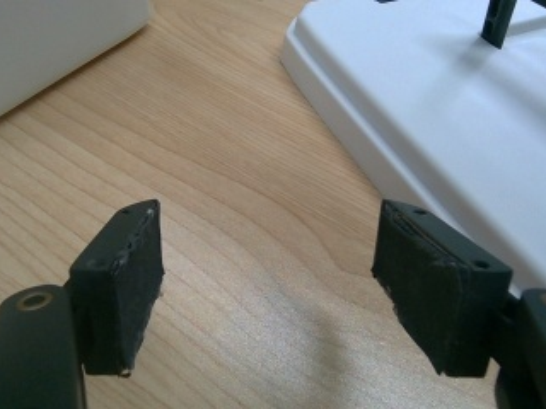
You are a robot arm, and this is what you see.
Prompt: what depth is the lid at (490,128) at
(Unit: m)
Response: about 0.157 m

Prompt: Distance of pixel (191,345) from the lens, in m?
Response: about 0.122 m

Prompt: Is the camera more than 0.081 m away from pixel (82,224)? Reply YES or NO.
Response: YES

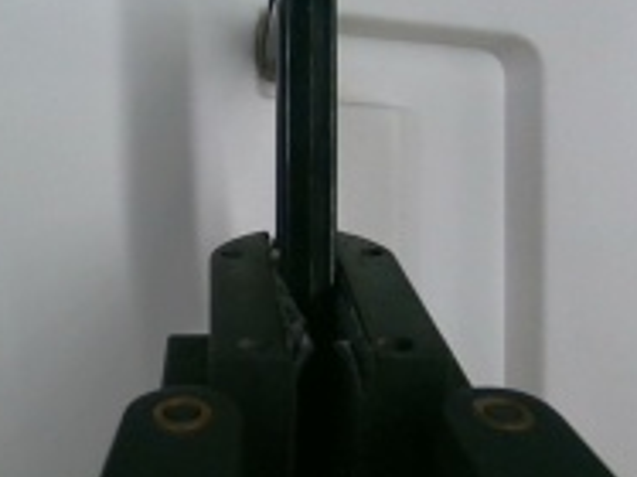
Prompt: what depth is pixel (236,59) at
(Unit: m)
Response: about 0.178 m

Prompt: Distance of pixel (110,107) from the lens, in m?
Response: about 0.166 m

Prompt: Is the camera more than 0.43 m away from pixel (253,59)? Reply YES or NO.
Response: NO

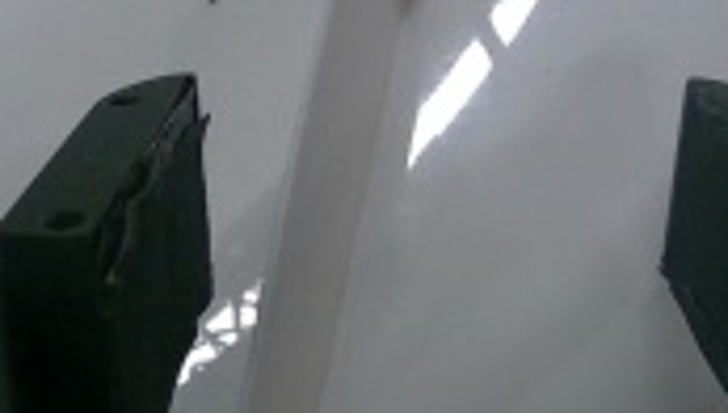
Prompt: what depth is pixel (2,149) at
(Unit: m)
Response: about 0.134 m

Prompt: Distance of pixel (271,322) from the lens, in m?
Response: about 0.123 m

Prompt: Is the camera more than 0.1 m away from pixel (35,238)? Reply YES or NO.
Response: NO

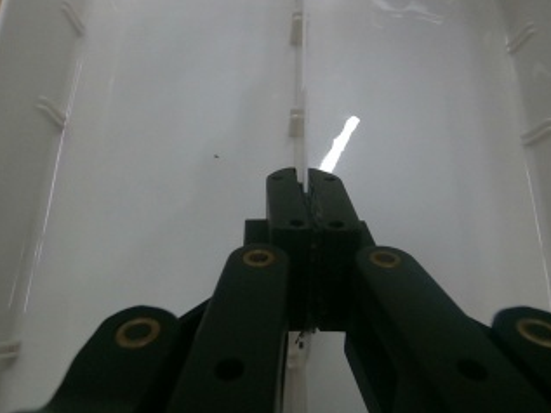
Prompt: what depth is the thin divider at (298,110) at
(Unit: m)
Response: about 0.157 m

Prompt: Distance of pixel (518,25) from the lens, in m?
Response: about 0.173 m

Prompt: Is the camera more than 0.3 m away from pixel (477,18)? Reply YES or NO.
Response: NO

